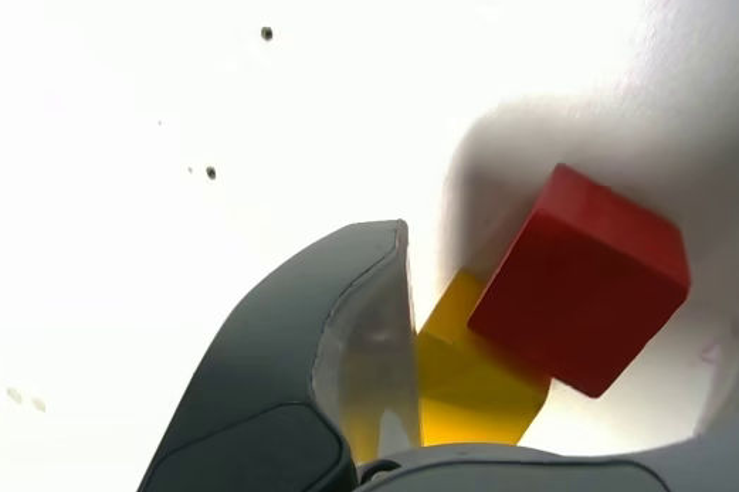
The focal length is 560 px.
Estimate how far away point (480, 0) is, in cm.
15.1
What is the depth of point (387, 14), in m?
0.161
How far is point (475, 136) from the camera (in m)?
0.167
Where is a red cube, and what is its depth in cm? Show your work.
Pixel: (592, 277)
Endpoints: (513, 243), (660, 328)
Apparent size = √((660 - 513)² + (328 - 243)²) = 170 px
Physical size ≈ 4.0 cm
Depth = focal length · physical size / apparent size = 560 · 4.0 / 170 = 13.2 cm
